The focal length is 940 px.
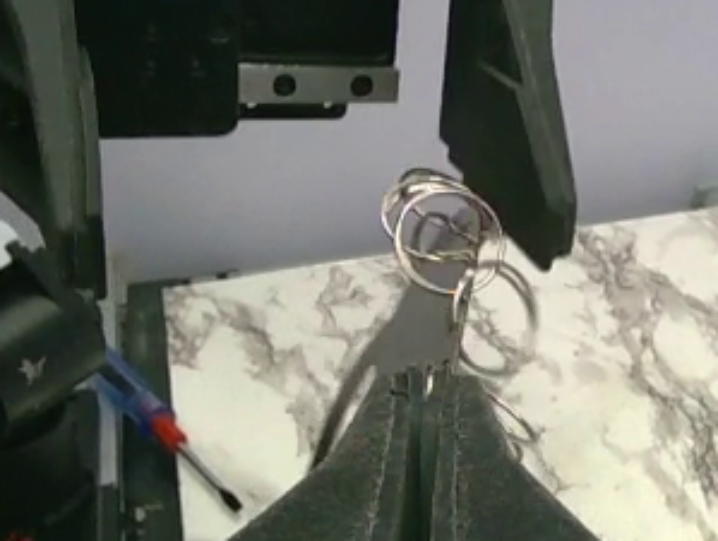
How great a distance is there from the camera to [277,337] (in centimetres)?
68.8

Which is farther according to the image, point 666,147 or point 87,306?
point 666,147

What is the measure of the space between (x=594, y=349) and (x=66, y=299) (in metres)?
0.352

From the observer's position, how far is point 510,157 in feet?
0.615

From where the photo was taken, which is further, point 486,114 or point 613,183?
point 613,183

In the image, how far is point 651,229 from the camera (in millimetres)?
798

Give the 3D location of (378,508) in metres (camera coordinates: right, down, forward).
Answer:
(0.002, 0.023, 0.091)

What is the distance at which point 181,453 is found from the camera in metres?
0.579

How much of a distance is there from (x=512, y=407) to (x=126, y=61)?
1.419 ft

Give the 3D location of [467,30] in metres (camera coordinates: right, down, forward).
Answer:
(0.024, -0.053, 0.207)

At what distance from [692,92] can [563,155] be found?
0.729 meters

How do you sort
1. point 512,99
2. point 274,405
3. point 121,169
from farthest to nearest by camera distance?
point 121,169
point 274,405
point 512,99

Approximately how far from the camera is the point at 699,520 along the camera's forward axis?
1.643 feet

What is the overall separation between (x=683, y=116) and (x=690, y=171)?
0.059 meters

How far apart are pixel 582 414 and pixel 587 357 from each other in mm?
65

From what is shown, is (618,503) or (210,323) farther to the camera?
(210,323)

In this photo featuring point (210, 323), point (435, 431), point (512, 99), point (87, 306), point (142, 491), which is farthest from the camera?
point (210, 323)

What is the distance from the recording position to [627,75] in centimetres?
82.0

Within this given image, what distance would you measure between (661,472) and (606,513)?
0.050 m

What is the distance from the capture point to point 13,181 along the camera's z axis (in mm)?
189

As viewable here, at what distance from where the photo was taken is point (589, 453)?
1.828 ft

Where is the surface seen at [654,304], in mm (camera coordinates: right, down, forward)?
(224, 26, 696)

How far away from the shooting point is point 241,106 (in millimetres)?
239
